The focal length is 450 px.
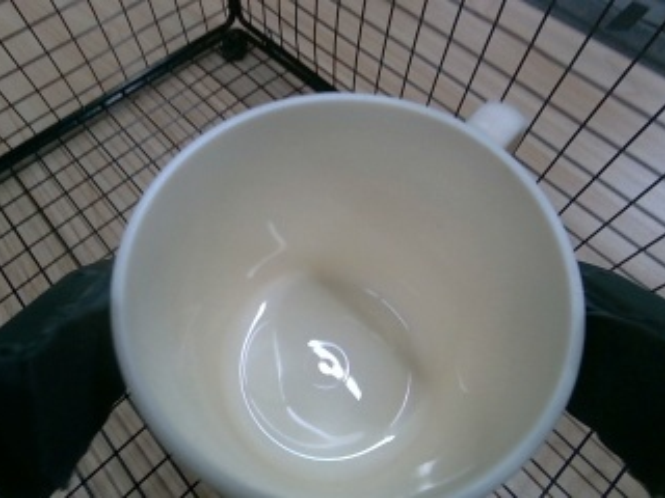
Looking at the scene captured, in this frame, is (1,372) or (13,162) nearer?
(1,372)

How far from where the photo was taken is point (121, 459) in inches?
5.85

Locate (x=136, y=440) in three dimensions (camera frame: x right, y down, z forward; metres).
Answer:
(-0.069, 0.067, 0.152)

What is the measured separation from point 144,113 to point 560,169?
19.8cm

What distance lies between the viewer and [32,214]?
18.9cm

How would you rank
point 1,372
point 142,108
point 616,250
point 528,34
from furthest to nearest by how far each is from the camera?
point 528,34 → point 142,108 → point 616,250 → point 1,372

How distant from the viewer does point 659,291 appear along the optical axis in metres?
0.19

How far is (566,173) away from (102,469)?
0.728 feet

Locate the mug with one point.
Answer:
[343,299]

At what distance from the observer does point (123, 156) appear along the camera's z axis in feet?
0.68

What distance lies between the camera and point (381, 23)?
9.93 inches

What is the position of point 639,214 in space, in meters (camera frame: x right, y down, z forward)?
(0.130, -0.015, 0.203)

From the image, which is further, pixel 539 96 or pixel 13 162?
pixel 539 96

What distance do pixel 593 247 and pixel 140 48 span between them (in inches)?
9.51

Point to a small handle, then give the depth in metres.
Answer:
(497, 121), 0.114 metres

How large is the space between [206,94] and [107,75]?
2.28 inches

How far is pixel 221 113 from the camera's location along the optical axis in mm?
218

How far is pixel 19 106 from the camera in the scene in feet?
0.71

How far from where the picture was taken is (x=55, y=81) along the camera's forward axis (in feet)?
0.73
